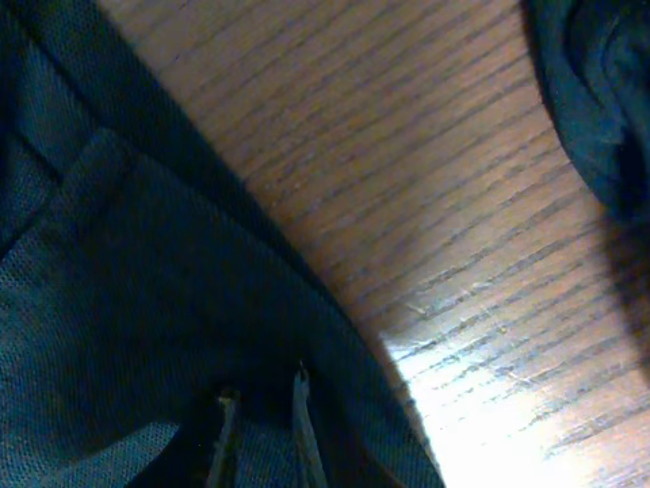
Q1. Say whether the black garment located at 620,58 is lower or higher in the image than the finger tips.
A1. higher

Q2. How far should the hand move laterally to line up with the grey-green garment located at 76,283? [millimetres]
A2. left by 41 millimetres

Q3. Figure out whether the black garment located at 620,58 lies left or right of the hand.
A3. right

